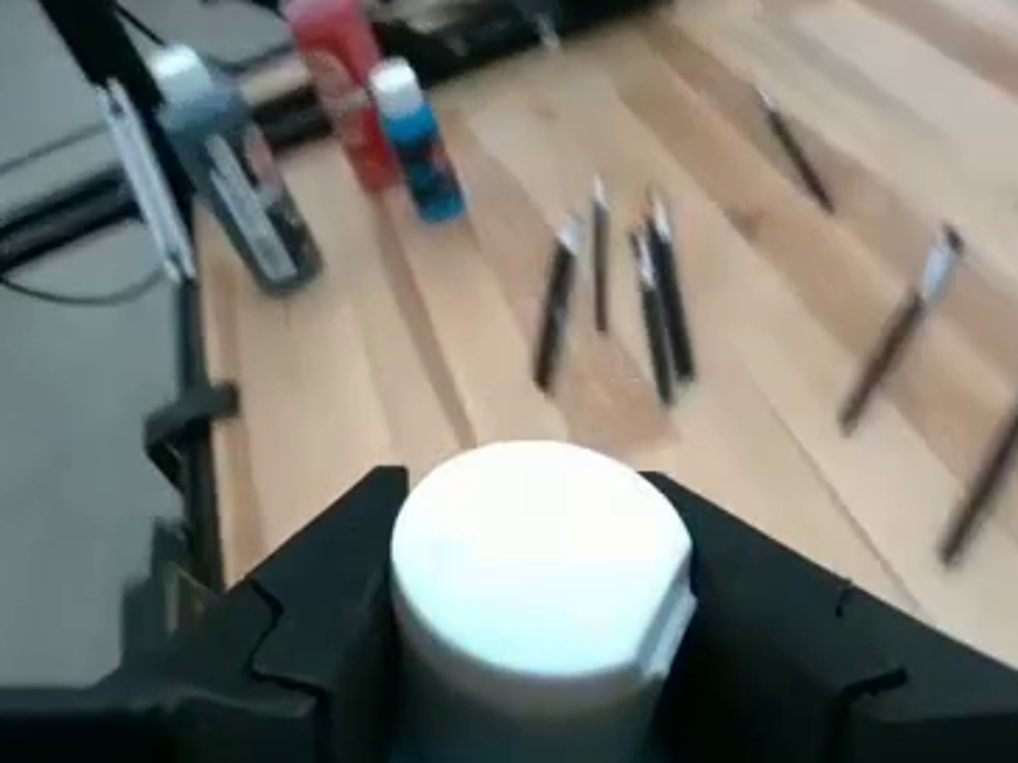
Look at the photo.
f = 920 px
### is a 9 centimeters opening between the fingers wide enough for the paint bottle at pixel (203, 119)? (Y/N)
Y.

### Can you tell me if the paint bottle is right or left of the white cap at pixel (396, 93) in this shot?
Left.

